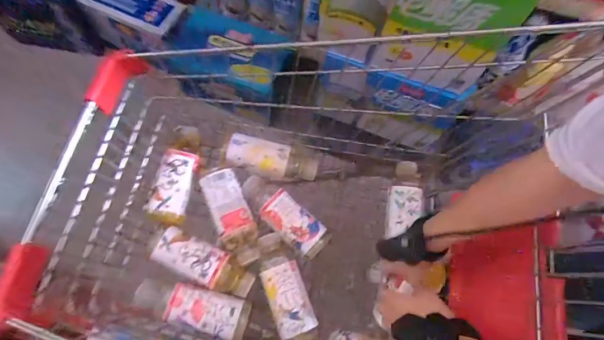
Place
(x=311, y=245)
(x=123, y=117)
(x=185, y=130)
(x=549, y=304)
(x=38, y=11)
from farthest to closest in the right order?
(x=38, y=11) > (x=185, y=130) > (x=311, y=245) > (x=123, y=117) > (x=549, y=304)

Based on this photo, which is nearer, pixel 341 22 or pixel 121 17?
pixel 341 22

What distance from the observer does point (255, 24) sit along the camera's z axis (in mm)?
1116

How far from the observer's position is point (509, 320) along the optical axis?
1.333 feet

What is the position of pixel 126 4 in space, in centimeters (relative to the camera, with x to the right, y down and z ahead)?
(-53.1, -50.0, 105.1)

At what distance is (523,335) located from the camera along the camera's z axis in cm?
39.3

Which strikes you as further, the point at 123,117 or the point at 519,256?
the point at 123,117

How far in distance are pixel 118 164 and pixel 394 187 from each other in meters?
0.473

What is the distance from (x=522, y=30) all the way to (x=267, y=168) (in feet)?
1.425

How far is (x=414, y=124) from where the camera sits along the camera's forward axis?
641mm

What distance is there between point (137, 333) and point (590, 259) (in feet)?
2.383

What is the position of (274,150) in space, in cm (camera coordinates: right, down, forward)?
(-5.2, -3.7, 65.1)

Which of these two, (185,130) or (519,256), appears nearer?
(519,256)

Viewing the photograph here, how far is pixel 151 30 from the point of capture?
1.064 meters

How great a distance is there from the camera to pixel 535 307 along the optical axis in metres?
0.397

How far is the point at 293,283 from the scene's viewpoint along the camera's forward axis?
0.577 m

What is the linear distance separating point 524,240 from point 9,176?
1.201m

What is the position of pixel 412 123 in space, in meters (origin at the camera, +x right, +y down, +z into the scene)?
(0.203, -0.085, 0.642)

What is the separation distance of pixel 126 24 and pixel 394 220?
3.230 feet

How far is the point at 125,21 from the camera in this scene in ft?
3.482

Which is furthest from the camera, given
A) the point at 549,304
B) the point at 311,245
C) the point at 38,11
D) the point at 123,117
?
the point at 38,11

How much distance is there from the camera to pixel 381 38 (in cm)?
40.9
